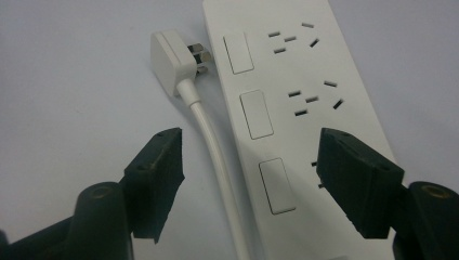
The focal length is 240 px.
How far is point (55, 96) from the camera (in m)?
0.186
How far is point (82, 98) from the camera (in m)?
0.184
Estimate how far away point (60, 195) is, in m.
0.166
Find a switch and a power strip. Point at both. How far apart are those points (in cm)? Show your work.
Switch: pixel (276, 182), depth ≈ 13.3 cm
Power strip: pixel (296, 92), depth ≈ 14.7 cm
Offset in the image plane ≈ 5.5 cm
Depth offset = 14.7 - 13.3 = 1.4 cm
Straight-line distance = √(offset in the image plane² + depth offset²) = √(5.5² + 1.4²) = 5.7 cm
